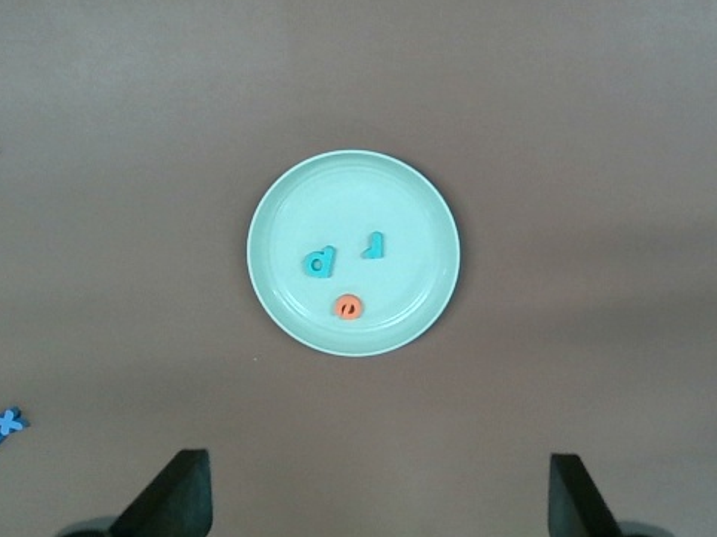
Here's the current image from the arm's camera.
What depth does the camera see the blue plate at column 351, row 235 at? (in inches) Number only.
22.0
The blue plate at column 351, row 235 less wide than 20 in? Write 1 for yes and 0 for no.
1
